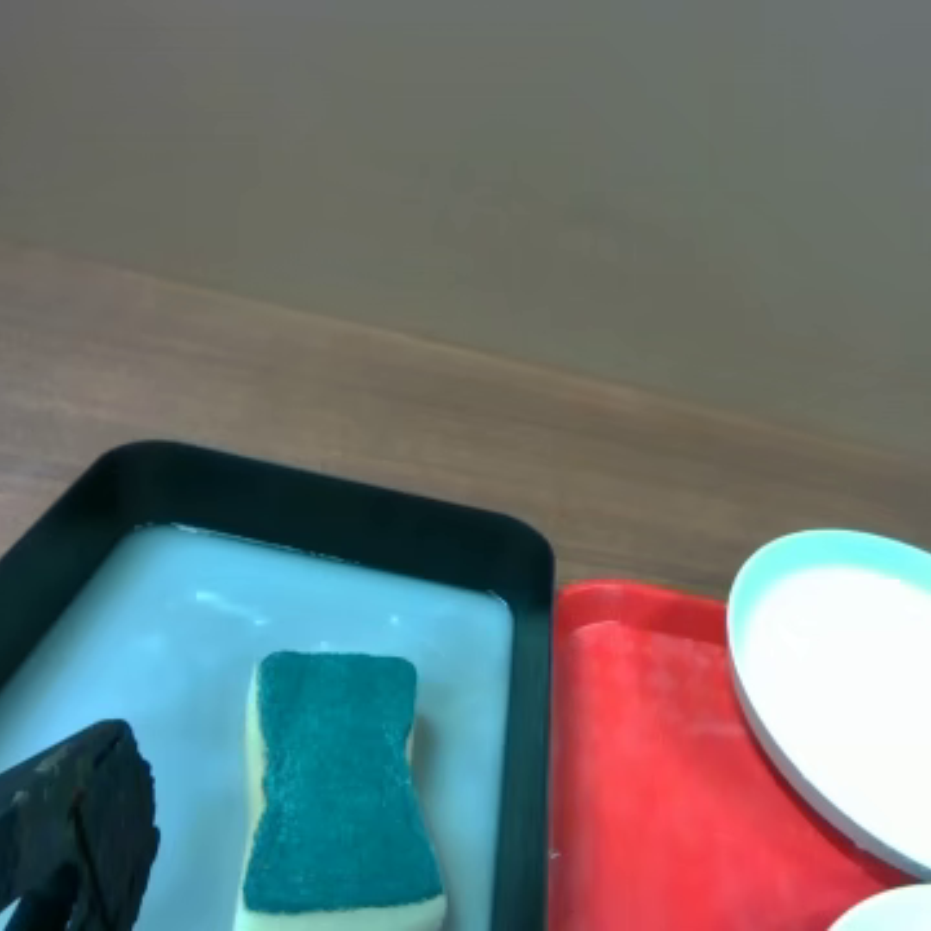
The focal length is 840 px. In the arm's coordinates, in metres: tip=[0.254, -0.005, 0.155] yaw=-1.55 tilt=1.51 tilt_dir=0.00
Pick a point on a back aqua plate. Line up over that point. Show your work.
Back aqua plate: pixel (919, 686)
Spot straight below the gripper: below the image
Offset right in the image: about 0.218 m
Offset up in the image: about 0.229 m
Image right, in the arm's axes = (cos(yaw), sin(yaw)) = (cos(-1.55), sin(-1.55)) = (0.021, -1.000)
Image up, in the arm's axes = (-sin(yaw), cos(yaw)) = (1.000, 0.021)
Move = offset right * image right + offset up * image up = 0.218 * (0.021, -1.000) + 0.229 * (1.000, 0.021) = (0.234, -0.213) m
New position = tip + move = (0.254, -0.005) + (0.234, -0.213) = (0.488, -0.218) m
Length of the move = sqrt(0.234^2 + (-0.213)^2) = 0.316 m
Lined up before moving (within 0.02 m)? 0.316 >= 0.02, so no
